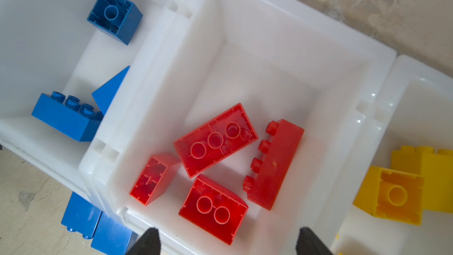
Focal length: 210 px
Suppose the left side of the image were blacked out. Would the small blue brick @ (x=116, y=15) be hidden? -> Yes.
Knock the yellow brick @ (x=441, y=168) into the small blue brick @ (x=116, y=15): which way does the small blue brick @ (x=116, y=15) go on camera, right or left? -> Left.
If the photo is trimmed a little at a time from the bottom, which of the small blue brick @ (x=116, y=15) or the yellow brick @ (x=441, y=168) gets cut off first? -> The yellow brick.
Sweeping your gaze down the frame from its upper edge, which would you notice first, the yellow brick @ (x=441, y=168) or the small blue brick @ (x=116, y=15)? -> The small blue brick.
